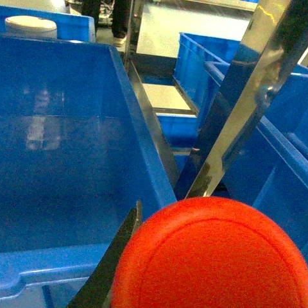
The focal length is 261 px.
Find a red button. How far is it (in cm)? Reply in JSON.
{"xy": [214, 257], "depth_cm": 6.9}
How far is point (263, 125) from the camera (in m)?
0.376
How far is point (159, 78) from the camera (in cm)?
101.3
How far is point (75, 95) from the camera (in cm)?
57.4
